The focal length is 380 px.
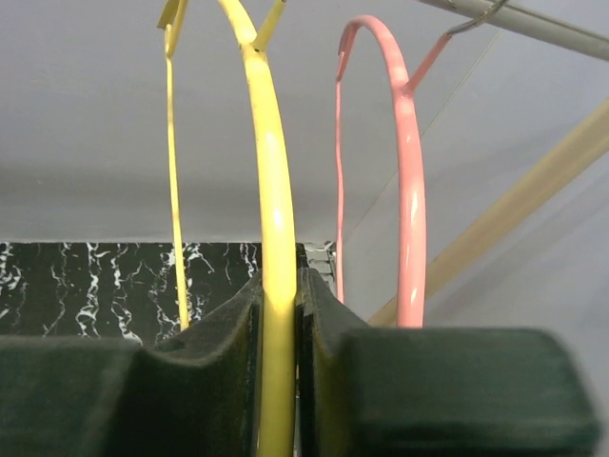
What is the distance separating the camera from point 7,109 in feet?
1.442

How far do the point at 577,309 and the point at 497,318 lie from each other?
8.8 centimetres

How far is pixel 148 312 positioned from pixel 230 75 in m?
0.380

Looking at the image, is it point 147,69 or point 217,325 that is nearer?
point 217,325

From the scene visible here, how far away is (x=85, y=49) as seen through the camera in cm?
40.6

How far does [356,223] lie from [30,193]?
1.809ft

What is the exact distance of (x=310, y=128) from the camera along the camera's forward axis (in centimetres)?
54.8

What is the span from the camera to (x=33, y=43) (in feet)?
1.281

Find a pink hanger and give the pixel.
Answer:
(411, 190)

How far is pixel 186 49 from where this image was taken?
16.81 inches

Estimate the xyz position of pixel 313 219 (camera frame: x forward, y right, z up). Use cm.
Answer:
(72.9, 1.6, 2.4)

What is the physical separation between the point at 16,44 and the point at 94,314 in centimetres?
36.7

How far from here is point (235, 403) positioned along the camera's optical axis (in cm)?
6.2

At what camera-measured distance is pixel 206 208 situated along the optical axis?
2.111ft

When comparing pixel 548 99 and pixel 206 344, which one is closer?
pixel 206 344

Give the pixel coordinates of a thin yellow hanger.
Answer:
(270, 190)

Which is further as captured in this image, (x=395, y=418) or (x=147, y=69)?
(x=147, y=69)

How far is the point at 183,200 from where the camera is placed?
61.7 centimetres

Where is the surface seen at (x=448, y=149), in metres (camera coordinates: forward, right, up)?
(0.528, 0.203, 0.116)

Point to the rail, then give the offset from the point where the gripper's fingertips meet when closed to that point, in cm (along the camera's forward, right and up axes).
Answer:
(533,29), offset (1.3, 10.8, 10.6)
